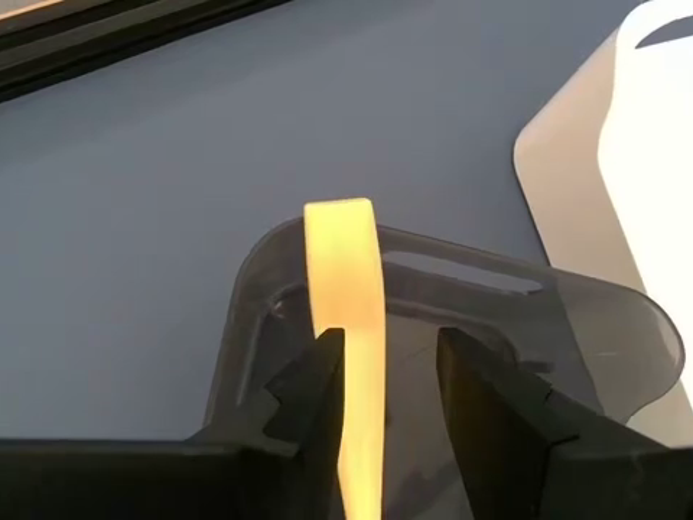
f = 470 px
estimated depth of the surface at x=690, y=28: 19.9 centimetres.
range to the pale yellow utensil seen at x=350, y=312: 12.0 centimetres.
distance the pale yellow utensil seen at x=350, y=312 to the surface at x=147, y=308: 11.0 centimetres.
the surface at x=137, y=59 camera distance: 20.6 centimetres.
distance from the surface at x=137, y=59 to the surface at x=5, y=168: 7.2 centimetres.
